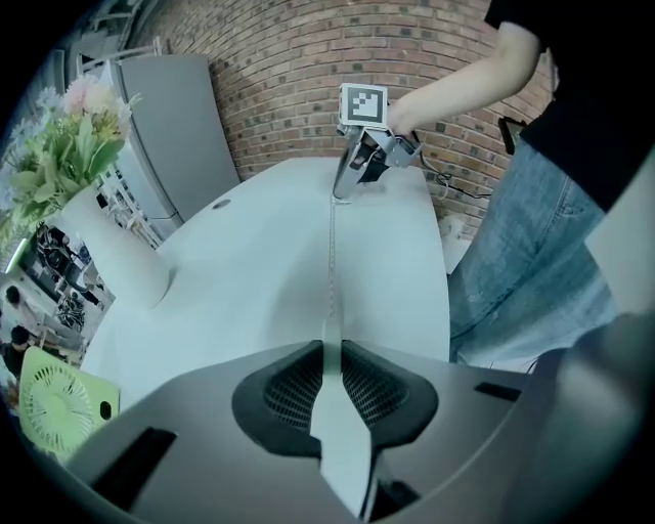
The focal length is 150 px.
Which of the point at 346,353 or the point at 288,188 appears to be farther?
the point at 288,188

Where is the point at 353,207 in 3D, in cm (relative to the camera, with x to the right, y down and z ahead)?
(4.5, -11.6, 29.9)

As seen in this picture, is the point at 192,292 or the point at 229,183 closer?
the point at 192,292

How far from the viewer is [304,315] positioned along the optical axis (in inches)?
6.30

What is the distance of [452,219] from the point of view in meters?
0.703

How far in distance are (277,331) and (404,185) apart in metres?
0.438

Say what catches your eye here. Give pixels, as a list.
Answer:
- pale tape measure [342, 439]

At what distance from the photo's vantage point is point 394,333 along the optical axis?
5.53 inches

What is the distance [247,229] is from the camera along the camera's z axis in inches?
10.89

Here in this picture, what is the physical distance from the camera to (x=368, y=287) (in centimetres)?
17.8

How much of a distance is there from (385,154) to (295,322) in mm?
295

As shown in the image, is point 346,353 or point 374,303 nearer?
point 346,353

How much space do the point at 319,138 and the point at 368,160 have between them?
65.1 cm

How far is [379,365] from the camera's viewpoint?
7.0 centimetres

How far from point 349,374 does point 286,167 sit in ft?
2.267

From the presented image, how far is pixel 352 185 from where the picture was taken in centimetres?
25.9

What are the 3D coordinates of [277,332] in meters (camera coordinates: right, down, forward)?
(-0.055, 0.070, 0.149)

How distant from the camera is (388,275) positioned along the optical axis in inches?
7.31
